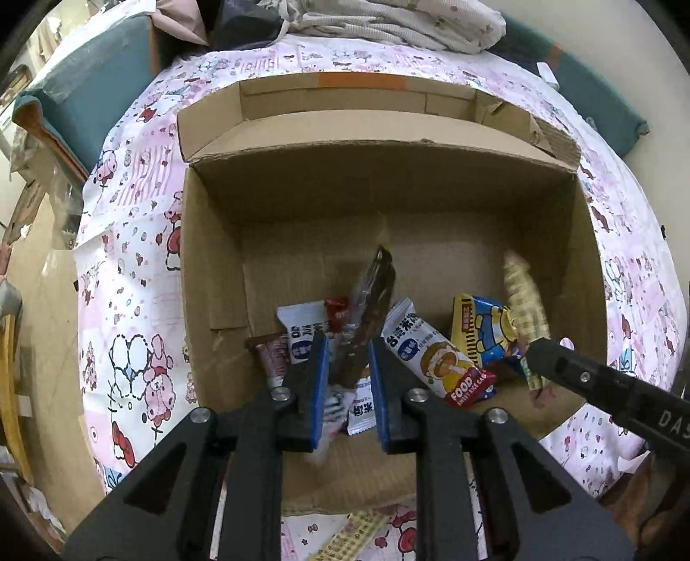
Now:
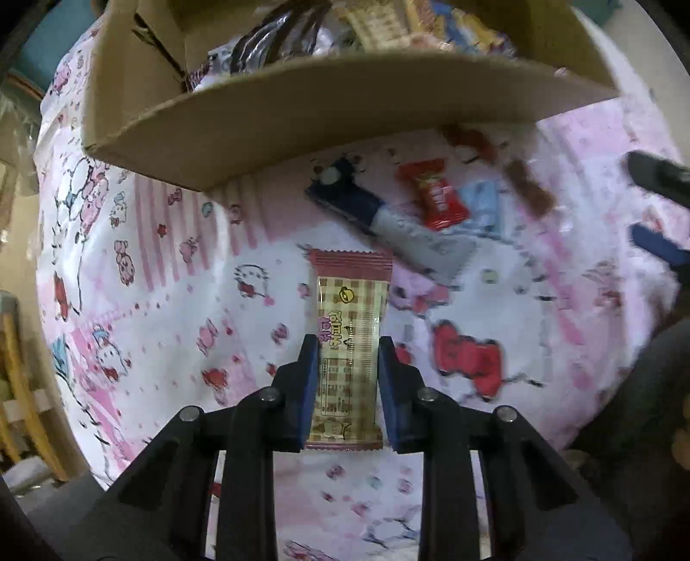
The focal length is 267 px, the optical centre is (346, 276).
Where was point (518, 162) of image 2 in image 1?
hidden
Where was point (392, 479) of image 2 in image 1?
out of view
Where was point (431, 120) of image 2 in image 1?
hidden
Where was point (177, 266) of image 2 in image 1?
hidden
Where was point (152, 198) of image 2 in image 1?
hidden
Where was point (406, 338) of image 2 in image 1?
[385, 536]
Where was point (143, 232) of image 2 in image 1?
hidden
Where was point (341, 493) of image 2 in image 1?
out of view
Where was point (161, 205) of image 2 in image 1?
hidden
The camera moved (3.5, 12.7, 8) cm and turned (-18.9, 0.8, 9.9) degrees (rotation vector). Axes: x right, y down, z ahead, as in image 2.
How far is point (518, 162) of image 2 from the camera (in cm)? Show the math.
In image 1: hidden, so can't triangulate
Depth ≈ 15.0 cm
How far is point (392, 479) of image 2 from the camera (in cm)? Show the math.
In image 1: out of view, so can't triangulate
Depth ≈ 11.6 cm
